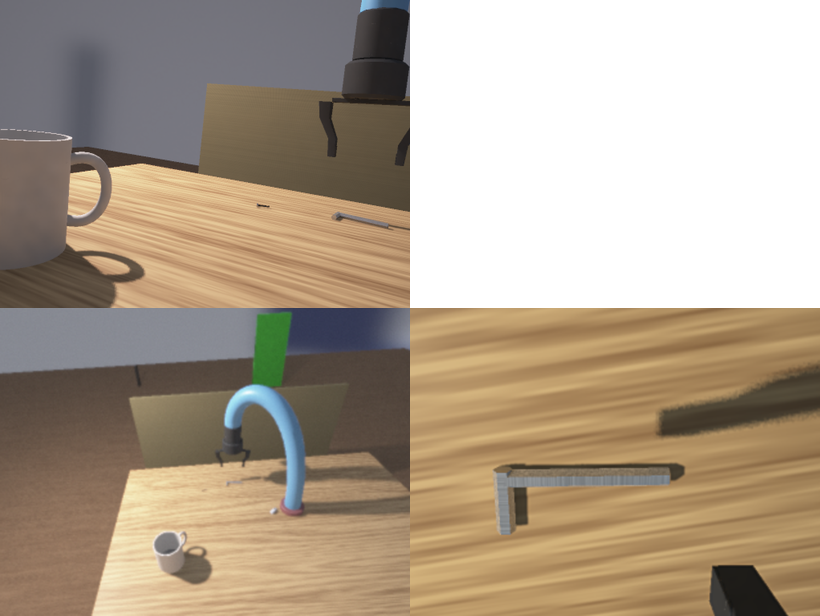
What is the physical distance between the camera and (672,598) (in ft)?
0.767

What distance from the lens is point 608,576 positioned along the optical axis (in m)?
0.227

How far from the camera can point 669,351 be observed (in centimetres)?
19.3

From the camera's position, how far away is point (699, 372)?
19.7 centimetres

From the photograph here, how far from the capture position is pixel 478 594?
22.6 centimetres
